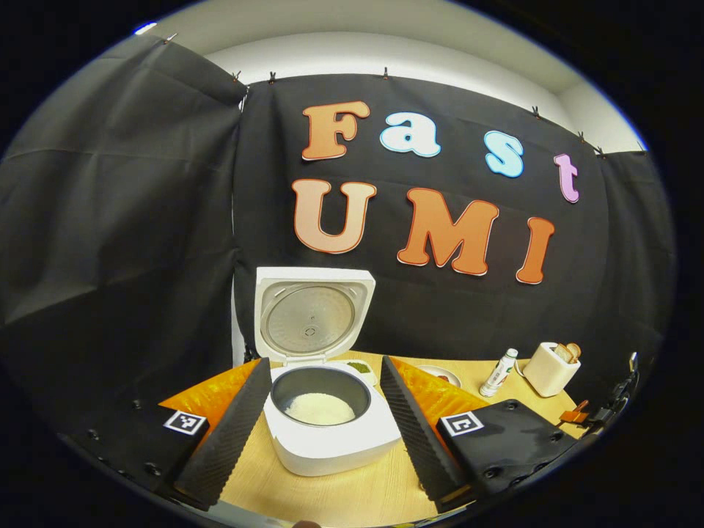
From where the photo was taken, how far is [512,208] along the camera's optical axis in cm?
74.6

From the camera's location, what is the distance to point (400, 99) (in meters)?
0.75

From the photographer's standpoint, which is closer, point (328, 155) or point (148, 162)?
point (148, 162)

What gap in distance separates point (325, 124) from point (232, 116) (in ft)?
1.45

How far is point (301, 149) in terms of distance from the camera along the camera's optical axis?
0.84 metres

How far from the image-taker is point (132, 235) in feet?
1.38

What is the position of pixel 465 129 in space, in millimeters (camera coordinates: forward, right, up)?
(733, 487, 621)

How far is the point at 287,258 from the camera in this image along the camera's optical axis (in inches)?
36.73

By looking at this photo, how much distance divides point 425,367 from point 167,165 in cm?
113.1

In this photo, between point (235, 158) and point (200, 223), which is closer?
point (200, 223)

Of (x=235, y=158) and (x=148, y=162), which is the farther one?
(x=235, y=158)

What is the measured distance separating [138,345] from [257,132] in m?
1.06

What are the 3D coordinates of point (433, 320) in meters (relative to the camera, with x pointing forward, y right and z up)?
(0.849, 0.318, -0.247)

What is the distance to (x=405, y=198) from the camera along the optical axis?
814mm

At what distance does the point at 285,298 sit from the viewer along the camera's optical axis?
396 mm

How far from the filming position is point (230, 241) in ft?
2.91

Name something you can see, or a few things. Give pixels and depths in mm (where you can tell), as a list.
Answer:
- white toaster (550, 369)
- wooden table (333, 495)
- green cap (512, 353): 547 mm
- white rice cooker (325, 429): 301 mm
- plate (443, 376)

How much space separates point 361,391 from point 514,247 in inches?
31.44
